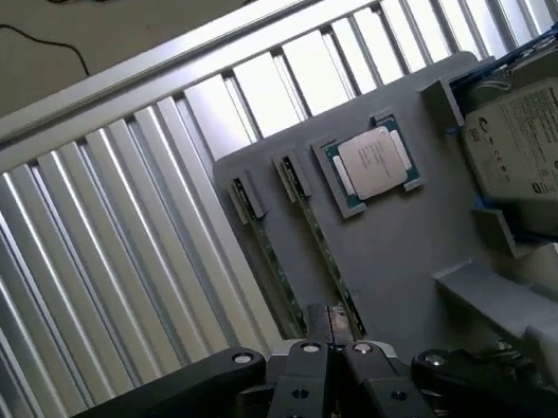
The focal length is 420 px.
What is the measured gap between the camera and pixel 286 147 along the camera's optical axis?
30.2 centimetres

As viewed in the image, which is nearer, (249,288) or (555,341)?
(555,341)

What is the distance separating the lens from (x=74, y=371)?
32.7cm

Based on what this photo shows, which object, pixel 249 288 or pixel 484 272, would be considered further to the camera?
pixel 249 288

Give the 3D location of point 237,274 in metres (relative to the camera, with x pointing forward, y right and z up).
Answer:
(0.317, -0.031, -0.049)

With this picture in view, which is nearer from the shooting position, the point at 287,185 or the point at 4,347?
the point at 287,185

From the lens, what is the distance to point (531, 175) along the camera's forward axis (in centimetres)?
22.5

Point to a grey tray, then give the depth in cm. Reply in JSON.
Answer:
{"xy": [407, 249], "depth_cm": 30.2}

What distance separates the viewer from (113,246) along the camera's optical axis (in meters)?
0.32

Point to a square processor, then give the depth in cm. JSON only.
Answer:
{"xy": [372, 162], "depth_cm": 28.5}

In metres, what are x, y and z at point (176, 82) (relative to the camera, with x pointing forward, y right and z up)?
(0.310, -0.076, 0.095)

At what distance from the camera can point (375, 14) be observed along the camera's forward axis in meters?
0.30

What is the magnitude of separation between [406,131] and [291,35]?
11.0 centimetres

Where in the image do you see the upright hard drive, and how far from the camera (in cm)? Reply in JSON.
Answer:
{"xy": [534, 143], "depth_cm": 20.9}

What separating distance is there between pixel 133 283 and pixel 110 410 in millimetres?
250

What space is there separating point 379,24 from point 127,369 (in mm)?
324

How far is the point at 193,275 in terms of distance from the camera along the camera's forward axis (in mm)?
319

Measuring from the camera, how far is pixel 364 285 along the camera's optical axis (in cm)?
30.5

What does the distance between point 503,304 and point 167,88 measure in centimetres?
26.3

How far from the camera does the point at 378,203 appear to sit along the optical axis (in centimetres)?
30.1
